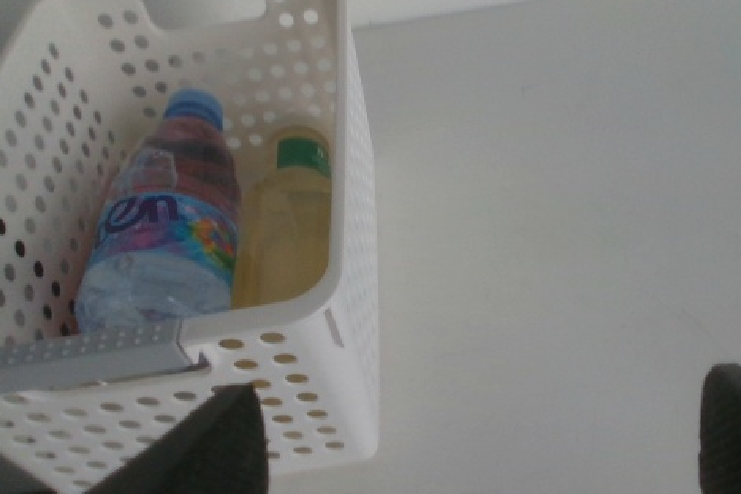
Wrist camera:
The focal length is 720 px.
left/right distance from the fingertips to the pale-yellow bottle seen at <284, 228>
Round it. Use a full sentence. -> To be in line with the pale-yellow bottle seen at <284, 228>, the fingertips should slide 4 inches to the left.
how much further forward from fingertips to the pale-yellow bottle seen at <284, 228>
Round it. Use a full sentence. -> Looking down the gripper's axis, the fingertips are behind the pale-yellow bottle seen at <284, 228> by 11 inches.
